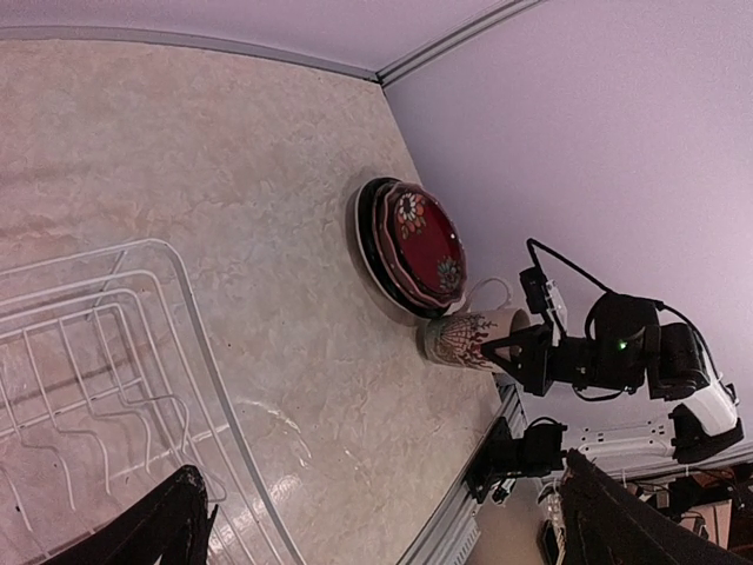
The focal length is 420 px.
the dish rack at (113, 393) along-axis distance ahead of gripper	15 centimetres
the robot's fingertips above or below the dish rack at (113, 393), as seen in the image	below
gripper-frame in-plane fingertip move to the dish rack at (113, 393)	left 21 centimetres / down 11 centimetres
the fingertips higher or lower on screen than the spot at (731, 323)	lower
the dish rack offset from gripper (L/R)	left 21 centimetres
